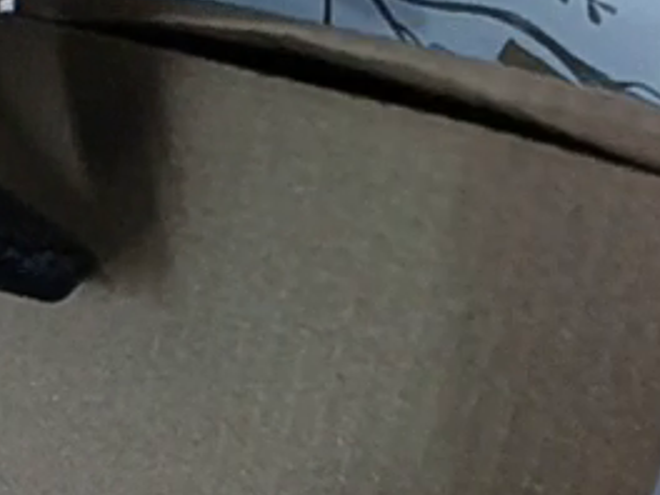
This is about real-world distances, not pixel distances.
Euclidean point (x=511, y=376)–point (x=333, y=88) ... 4 centimetres
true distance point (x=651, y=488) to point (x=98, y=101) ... 8 centimetres
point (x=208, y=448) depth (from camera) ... 10 centimetres
